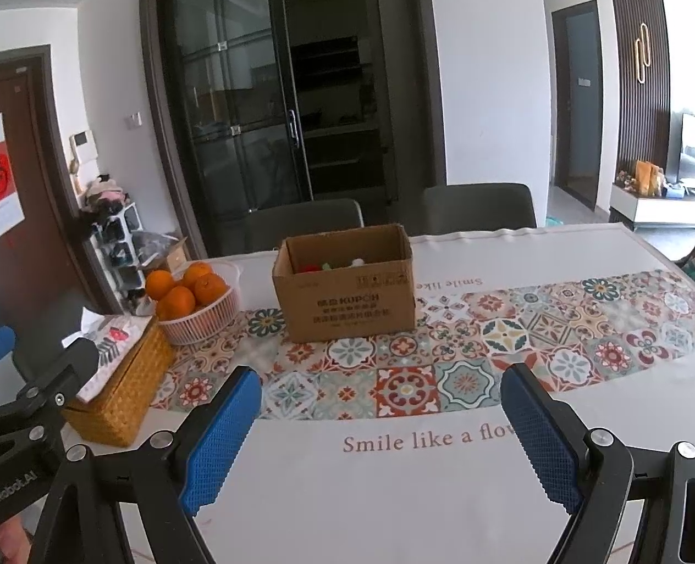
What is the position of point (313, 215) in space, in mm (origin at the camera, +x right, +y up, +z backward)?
(-101, 196, -988)

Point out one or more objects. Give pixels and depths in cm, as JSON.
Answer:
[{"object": "worktop", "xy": [429, 512], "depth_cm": 32.7}, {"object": "cardboard box", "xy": [347, 304], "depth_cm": 58.0}]

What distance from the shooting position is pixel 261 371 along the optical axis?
1.918ft

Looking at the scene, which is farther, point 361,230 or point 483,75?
point 483,75

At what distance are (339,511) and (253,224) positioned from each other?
859 mm

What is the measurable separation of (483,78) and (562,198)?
2.326 m

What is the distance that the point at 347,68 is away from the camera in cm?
164.2

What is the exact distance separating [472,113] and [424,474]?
162.5cm

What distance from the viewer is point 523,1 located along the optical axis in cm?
108.1

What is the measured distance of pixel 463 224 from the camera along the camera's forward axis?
0.962 metres

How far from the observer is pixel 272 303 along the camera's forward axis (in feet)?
2.524

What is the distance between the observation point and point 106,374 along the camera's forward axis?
1.480 feet

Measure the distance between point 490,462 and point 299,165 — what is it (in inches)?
68.20

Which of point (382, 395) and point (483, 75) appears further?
point (483, 75)

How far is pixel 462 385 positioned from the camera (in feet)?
1.596

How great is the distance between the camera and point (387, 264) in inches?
21.06

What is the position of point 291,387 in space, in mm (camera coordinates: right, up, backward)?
(-96, -176, -541)

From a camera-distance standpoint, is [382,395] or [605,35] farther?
[605,35]
